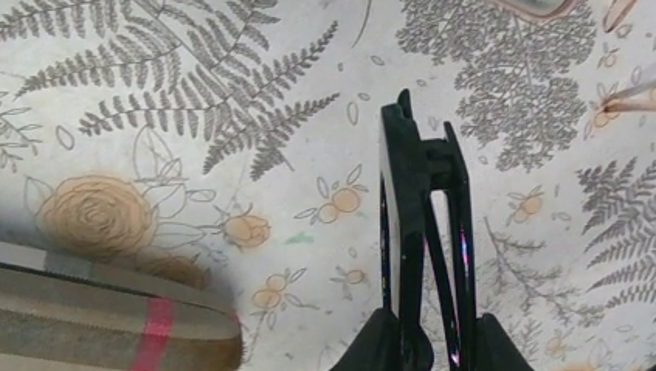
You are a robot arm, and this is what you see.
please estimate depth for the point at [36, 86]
Approximately 0.251 meters.
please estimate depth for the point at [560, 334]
Approximately 0.372 meters.
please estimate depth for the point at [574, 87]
Approximately 0.291 meters.
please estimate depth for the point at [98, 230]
Approximately 0.282 meters.
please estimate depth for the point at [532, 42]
Approximately 0.277 meters.
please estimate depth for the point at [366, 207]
Approximately 0.301 meters.
